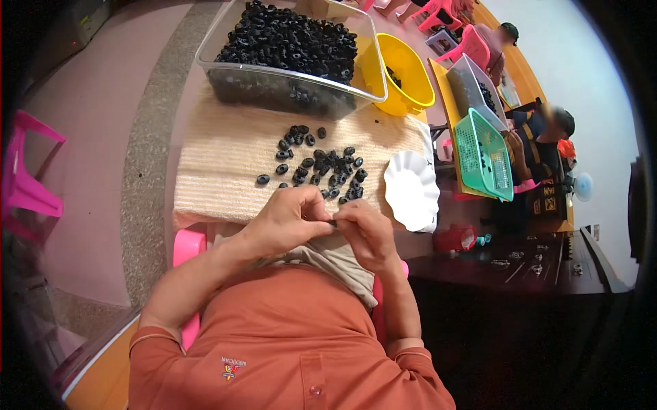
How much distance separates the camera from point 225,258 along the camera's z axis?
242mm

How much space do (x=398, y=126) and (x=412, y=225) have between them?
0.825ft

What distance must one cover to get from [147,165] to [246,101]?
0.695 meters

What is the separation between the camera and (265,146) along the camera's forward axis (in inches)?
14.16

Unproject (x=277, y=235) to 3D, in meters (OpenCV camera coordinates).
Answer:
(-0.057, 0.034, 0.255)

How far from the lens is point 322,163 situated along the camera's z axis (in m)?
0.390

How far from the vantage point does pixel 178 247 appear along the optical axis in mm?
281

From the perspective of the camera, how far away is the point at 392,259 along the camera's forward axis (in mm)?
294

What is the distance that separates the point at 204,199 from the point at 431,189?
51.9 centimetres

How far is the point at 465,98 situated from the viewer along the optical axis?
24.61 inches

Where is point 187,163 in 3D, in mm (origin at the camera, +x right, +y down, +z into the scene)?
(-237, -78, 306)

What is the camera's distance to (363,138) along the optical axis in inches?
17.32

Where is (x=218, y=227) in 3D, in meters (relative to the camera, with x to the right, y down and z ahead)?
(-0.192, 0.034, 0.352)

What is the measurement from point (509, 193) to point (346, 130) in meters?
0.803

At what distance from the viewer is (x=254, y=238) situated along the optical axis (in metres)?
0.247

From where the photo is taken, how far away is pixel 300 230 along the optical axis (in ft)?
0.883
